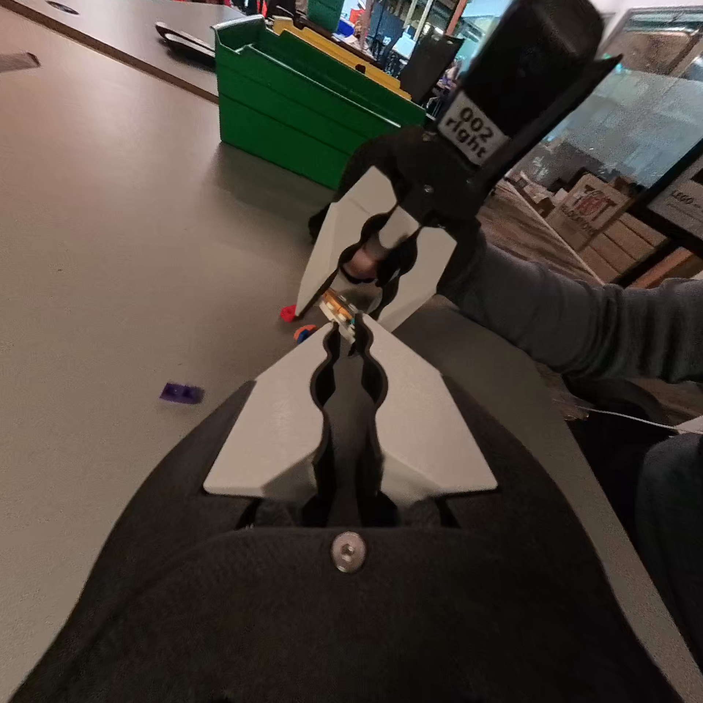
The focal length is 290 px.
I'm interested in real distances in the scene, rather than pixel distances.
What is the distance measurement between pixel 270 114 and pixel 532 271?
1.137 feet

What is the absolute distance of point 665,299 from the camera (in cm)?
29.9

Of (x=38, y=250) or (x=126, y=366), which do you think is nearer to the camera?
(x=126, y=366)

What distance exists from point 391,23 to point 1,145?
6130 millimetres

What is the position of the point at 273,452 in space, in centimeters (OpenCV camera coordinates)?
(-1.9, 2.4, 7.2)

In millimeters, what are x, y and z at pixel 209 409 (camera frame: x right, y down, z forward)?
(-77, 31, 160)

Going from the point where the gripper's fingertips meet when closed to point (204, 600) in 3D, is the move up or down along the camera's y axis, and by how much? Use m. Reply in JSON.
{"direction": "down", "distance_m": 0.053}

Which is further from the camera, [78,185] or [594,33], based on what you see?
[78,185]

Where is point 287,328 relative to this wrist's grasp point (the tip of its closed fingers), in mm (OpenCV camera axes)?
(-48, -1, 65)

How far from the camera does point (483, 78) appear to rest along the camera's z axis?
15.3cm

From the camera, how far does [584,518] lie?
213mm

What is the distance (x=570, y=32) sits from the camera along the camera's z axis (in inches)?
4.85

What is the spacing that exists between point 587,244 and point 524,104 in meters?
4.951

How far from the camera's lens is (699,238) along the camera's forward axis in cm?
60.2

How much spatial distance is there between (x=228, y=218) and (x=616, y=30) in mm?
6972

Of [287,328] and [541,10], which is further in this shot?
[287,328]

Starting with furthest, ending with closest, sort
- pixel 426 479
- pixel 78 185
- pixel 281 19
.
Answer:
pixel 281 19 → pixel 78 185 → pixel 426 479

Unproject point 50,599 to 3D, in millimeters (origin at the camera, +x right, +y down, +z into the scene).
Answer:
(-101, 84, 99)

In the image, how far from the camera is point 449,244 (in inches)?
7.28

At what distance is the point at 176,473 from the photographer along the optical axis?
0.066 meters

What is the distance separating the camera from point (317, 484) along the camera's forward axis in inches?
2.84

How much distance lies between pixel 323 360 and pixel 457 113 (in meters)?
0.181

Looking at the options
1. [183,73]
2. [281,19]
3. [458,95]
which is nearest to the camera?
[458,95]

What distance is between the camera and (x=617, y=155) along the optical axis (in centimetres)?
396.0

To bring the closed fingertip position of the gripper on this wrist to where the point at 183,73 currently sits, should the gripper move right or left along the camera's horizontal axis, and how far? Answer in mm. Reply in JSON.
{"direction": "left", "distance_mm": 260}

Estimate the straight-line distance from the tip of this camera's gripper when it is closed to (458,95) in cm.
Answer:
14.5

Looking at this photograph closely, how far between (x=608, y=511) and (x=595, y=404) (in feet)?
0.967
